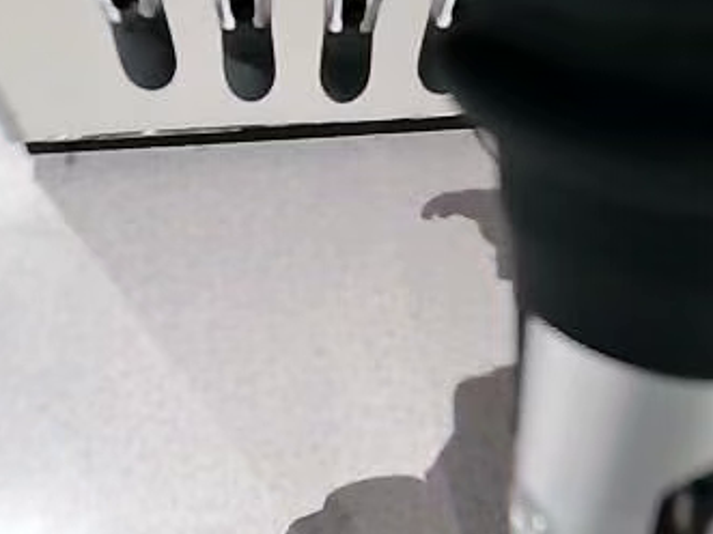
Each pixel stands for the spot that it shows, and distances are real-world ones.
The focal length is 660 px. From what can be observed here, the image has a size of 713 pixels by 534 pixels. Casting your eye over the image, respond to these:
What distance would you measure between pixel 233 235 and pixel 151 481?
0.755 feet

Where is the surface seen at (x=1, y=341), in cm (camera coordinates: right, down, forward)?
(-29.9, 6.2, 53.0)

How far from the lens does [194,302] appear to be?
0.573 m

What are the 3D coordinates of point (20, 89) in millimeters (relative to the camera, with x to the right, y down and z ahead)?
(-265, -139, 512)

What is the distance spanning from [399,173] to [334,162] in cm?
6.3

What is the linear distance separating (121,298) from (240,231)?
0.124m

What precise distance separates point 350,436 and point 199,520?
0.138m

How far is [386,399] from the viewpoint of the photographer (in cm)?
55.8

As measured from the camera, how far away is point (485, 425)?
21.89 inches

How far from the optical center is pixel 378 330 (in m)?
0.585

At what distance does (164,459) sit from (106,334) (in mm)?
120

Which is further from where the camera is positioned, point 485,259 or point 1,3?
point 485,259

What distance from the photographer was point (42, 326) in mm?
541

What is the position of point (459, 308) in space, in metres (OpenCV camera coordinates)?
(0.092, 0.039, 0.602)

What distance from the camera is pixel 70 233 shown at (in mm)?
582

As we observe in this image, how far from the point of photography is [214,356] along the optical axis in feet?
1.819

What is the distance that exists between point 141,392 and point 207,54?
27.6cm

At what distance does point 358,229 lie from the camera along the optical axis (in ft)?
2.054

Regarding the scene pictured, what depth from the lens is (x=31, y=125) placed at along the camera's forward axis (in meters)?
0.555
